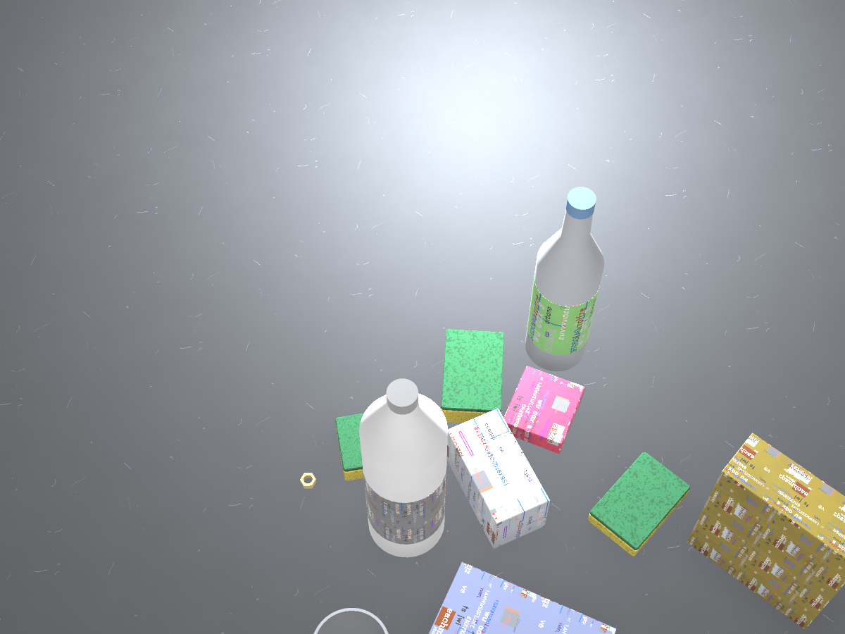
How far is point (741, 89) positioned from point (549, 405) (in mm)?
614

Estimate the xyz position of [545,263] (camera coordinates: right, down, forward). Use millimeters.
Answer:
(137, -60, 1341)

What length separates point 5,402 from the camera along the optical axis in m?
1.473

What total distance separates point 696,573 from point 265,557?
0.487 metres

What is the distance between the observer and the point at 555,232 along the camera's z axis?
160.9 cm

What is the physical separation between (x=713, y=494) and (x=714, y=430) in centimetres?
20.6

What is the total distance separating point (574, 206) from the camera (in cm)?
125.4

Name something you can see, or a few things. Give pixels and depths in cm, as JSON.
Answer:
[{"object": "bottle", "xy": [565, 288], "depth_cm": 133.8}]

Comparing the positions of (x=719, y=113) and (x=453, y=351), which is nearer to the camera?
(x=453, y=351)

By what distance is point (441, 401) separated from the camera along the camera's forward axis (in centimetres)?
143.1

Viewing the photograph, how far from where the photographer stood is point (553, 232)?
160.9 cm

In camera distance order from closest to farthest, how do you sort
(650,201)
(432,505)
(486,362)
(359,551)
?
(432,505) → (359,551) → (486,362) → (650,201)

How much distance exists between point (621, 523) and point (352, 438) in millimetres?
324

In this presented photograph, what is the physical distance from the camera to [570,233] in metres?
1.291

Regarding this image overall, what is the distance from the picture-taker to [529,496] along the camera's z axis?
1.326m

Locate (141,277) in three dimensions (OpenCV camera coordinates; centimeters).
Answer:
(-36.6, -5.2, 157.1)

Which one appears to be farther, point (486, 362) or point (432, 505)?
point (486, 362)

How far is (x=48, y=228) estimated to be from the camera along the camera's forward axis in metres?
1.613
